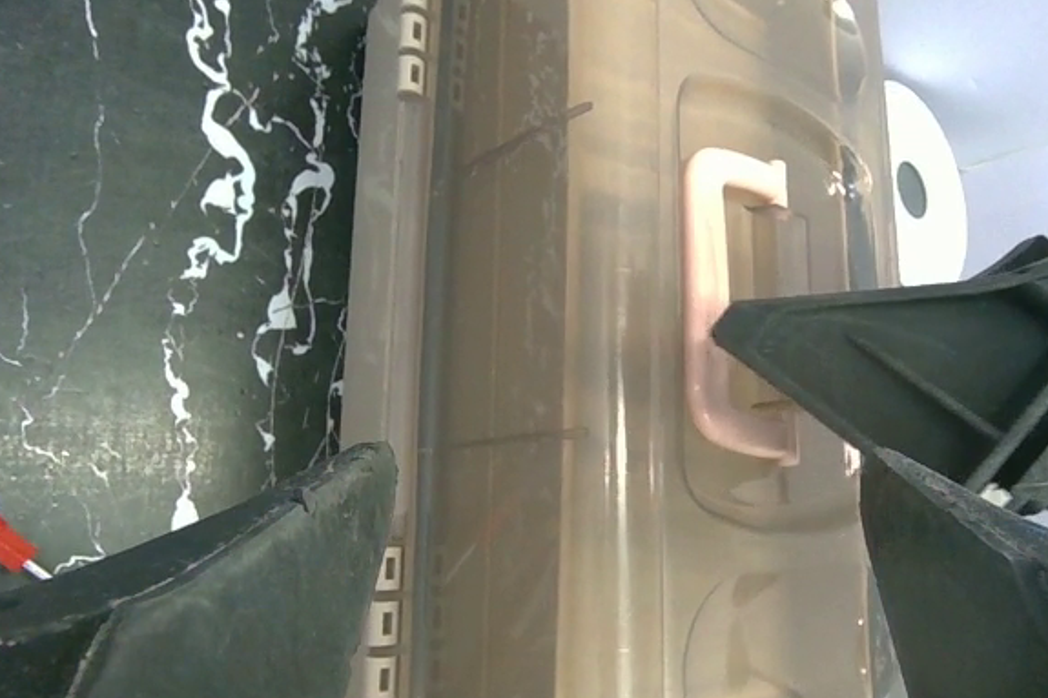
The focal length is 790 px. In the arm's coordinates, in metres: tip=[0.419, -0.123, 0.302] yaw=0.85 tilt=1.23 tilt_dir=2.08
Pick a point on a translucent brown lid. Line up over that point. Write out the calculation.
Translucent brown lid: pixel (607, 288)
Spot straight below the gripper: (199, 505)
Gap right in the picture ≈ 0.058 m
Gap up in the picture ≈ 0.064 m
Picture right, in the arm's axes = (cos(yaw), sin(yaw)) = (cos(0.85), sin(0.85)) = (0.660, 0.751)
Picture up, in the arm's axes = (-sin(yaw), cos(yaw)) = (-0.751, 0.660)
Move = gap right × picture right + gap up × picture up = 0.058 × (0.660, 0.751) + 0.064 × (-0.751, 0.660) = (-0.010, 0.086) m
Target = tip + move = (0.419, -0.123) + (-0.010, 0.086) = (0.409, -0.037) m
Length of the move = √((-0.010)² + 0.086²) = 0.087 m
Lined up already (within 0.02 m)? 0.087 ≥ 0.02, so no
